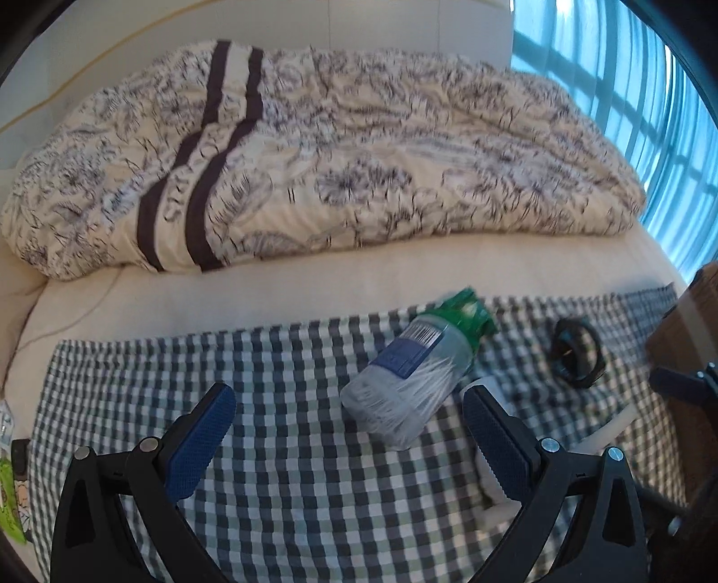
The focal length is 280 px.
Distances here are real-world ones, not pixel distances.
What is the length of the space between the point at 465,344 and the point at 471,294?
0.072 meters

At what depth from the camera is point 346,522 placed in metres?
0.141

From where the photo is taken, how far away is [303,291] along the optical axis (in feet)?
0.961

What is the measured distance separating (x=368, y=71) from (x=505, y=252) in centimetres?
49.1

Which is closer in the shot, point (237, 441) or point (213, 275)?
point (237, 441)

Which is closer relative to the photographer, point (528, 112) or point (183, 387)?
point (183, 387)

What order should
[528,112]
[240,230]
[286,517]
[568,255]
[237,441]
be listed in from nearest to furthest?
[286,517], [237,441], [240,230], [568,255], [528,112]

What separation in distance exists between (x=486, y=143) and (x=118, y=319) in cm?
62.6

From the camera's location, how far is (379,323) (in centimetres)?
25.3

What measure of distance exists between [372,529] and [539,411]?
17.0 cm

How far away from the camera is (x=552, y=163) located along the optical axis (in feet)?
1.161

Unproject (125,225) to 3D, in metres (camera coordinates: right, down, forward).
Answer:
(-0.321, -0.098, 0.275)

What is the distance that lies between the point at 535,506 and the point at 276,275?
312 mm

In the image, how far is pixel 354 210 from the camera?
0.300 metres

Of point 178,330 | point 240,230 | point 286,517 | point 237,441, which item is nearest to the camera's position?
point 286,517

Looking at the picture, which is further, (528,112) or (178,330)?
(528,112)

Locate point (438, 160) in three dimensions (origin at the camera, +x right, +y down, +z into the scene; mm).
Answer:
(105, -172, 324)

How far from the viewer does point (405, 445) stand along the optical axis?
0.531ft

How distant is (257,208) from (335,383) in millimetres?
213

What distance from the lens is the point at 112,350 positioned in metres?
0.221

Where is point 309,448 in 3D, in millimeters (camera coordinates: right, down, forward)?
(-36, 116, 180)

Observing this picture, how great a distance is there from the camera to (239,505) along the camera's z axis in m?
0.145

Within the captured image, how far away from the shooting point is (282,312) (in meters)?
0.274
